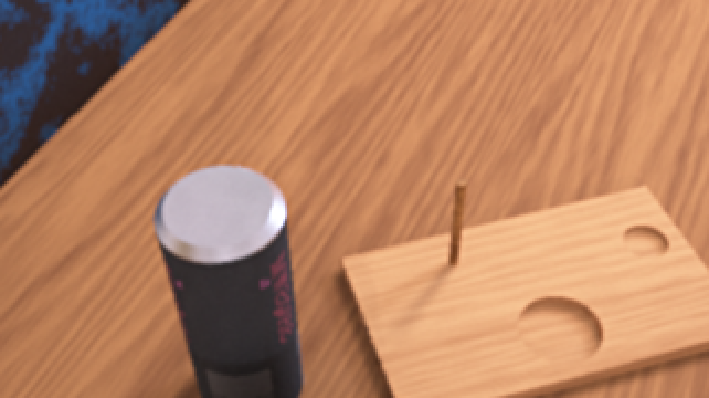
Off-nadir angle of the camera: 44°
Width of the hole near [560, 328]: 4.3 cm
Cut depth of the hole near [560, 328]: 0.6 cm
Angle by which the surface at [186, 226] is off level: 1°
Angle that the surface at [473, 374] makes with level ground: 0°
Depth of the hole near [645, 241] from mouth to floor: 0.4 cm
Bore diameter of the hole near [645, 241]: 2.5 cm
